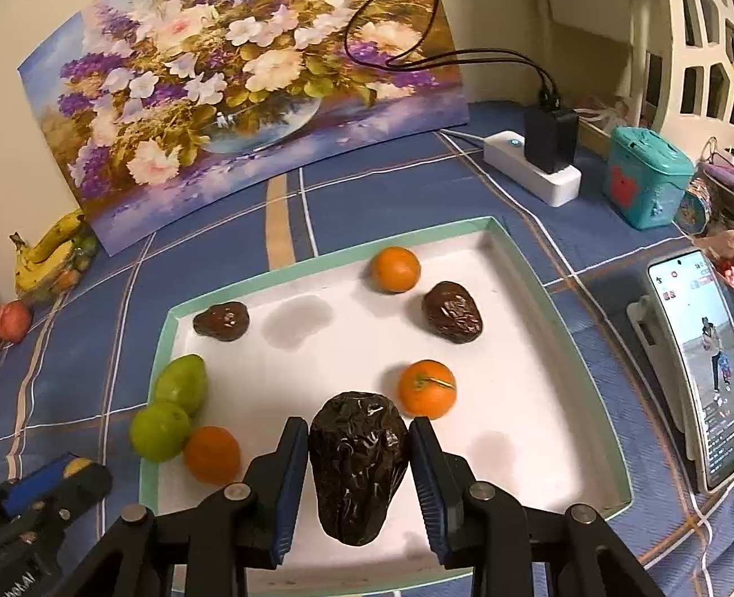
Quick one: how much further out is the white power strip near (531, 173) than pixel (355, 398)? Answer: roughly 197 mm
Depth comparison between the wrinkled dark fruit near (357, 467) and the orange near (427, 389): which is farther? Answer: the orange
Which one's nearer, pixel (206, 231) or pixel (610, 359)? Answer: pixel (610, 359)
Report the depth value at pixel (384, 393). Answer: roughly 217 mm
